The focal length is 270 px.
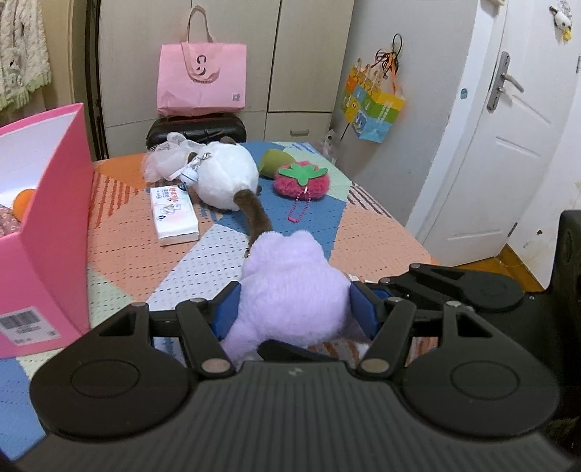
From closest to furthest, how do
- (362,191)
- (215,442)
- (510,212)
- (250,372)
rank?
(215,442)
(250,372)
(362,191)
(510,212)

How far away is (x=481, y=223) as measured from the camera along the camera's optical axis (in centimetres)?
103.5

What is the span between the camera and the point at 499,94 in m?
0.612

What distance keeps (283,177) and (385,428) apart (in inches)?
11.47

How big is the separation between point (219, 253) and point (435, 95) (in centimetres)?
79.3

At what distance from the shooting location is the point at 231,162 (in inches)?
10.41

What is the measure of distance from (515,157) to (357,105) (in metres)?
0.718

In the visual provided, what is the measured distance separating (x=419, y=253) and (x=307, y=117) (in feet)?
3.474

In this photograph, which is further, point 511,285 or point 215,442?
point 511,285

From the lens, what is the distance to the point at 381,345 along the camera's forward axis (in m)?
0.068

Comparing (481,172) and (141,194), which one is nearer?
(141,194)

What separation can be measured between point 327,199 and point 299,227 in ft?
0.246

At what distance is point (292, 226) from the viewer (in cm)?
29.3

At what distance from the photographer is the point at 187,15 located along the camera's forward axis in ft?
2.303

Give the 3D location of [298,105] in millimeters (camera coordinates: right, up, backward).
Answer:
(22, 539, -1140)

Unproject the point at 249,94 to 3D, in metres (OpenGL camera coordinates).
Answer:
(-0.180, 0.537, -1.019)

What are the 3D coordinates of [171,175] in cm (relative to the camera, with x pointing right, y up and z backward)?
(-13.5, 5.4, -27.7)

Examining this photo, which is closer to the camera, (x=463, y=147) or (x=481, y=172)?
(x=463, y=147)

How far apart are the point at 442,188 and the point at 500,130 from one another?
1.097 feet

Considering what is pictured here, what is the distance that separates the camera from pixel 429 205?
864mm

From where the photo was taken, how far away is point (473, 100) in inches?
24.72

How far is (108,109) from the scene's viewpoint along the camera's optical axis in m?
0.789

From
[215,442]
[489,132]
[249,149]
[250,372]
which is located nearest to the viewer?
[215,442]
